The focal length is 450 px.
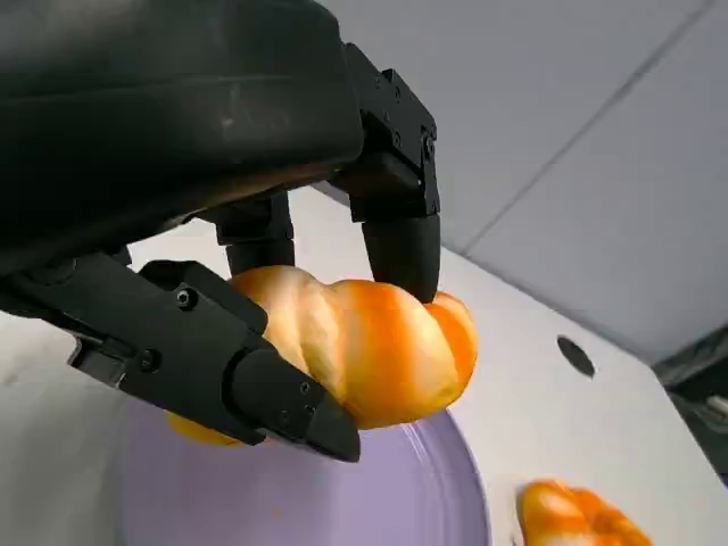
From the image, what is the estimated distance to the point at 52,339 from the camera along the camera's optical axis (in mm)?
210

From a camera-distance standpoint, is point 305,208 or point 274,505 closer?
point 274,505

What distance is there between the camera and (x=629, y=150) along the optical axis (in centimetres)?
41.6

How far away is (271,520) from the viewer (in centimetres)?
20.2

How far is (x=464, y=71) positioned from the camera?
1.275ft

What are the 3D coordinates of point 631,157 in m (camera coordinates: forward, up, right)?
(0.420, 0.111, 0.248)

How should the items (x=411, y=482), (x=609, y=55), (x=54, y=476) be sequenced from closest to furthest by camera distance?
(x=54, y=476) → (x=411, y=482) → (x=609, y=55)

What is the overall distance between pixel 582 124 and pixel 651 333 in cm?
29.3

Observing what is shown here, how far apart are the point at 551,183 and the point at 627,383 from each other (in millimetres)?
241

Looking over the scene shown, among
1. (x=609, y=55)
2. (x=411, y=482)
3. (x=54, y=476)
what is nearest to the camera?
(x=54, y=476)

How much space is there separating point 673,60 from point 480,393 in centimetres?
31.7

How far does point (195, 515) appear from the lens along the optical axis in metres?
0.185

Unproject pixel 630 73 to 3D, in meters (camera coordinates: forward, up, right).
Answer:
(0.375, 0.171, 0.220)

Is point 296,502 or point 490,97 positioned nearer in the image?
point 296,502

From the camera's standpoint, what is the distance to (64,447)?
0.184 m

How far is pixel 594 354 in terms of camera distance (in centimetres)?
49.6

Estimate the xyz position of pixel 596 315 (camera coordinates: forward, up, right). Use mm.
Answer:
(536, -49, 272)

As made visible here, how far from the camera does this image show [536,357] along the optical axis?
1.403 feet

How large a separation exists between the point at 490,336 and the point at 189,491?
0.293 metres

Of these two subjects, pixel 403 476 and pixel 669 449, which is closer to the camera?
pixel 403 476

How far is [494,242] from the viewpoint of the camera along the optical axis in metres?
0.491

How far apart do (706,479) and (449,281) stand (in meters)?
0.322

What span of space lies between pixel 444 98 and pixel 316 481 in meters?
0.334
